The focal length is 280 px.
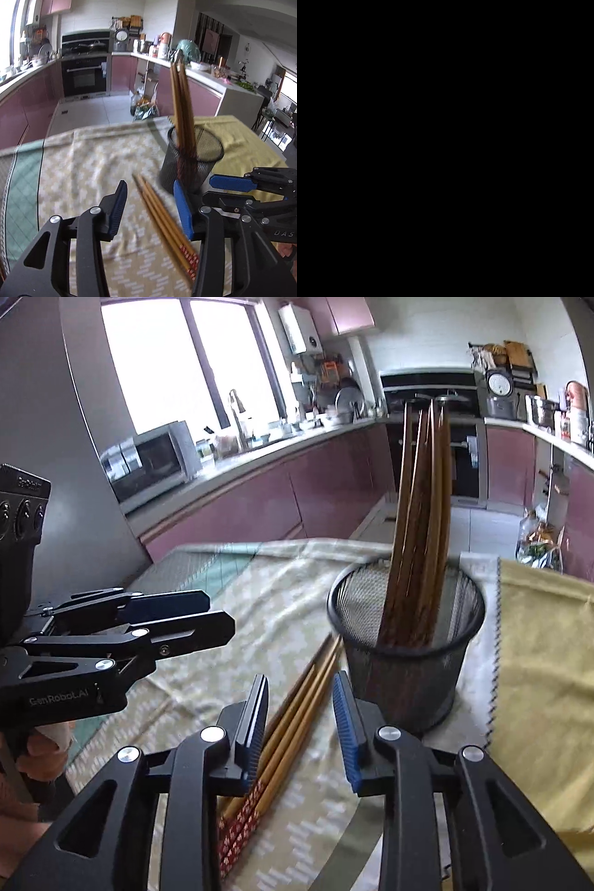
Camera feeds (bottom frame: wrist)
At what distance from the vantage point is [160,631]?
0.403 feet

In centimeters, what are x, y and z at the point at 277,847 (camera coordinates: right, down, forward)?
(-1.3, 16.2, 12.4)

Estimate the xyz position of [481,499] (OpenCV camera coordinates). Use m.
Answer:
(1.518, -0.812, 1.869)

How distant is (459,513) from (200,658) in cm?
229.9

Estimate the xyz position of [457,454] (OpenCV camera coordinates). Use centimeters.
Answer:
(125.6, -113.1, 176.1)

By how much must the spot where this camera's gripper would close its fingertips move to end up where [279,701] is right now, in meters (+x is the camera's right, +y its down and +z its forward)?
(-0.016, 0.044, 0.098)

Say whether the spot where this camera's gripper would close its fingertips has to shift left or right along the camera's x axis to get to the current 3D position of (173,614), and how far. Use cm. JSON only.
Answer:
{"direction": "left", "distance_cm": 7.8}

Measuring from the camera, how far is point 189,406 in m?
1.36

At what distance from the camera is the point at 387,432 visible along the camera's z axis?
6.448ft

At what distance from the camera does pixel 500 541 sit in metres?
1.52

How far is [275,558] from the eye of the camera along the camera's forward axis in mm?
416

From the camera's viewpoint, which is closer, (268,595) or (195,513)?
(268,595)

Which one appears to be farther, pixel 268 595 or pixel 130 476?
pixel 130 476

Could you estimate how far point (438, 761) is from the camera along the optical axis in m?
0.06

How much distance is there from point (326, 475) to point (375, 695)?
1.48 m

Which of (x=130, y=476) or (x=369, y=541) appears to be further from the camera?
(x=369, y=541)

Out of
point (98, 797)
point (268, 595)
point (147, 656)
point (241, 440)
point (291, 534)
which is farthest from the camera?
point (241, 440)

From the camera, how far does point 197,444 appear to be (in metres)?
1.34

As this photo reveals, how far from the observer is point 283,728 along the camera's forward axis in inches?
7.80

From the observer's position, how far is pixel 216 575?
429 millimetres

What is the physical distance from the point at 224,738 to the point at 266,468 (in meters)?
1.11

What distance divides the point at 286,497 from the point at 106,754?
45.03 inches

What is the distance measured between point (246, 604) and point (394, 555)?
8.59 inches

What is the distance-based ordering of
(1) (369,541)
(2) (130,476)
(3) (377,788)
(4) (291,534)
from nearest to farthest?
1. (3) (377,788)
2. (2) (130,476)
3. (4) (291,534)
4. (1) (369,541)

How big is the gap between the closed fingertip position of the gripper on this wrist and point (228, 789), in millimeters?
70

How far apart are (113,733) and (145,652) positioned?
216mm

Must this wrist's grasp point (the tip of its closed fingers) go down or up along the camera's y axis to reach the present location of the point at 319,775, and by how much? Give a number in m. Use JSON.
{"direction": "down", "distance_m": 0.079}
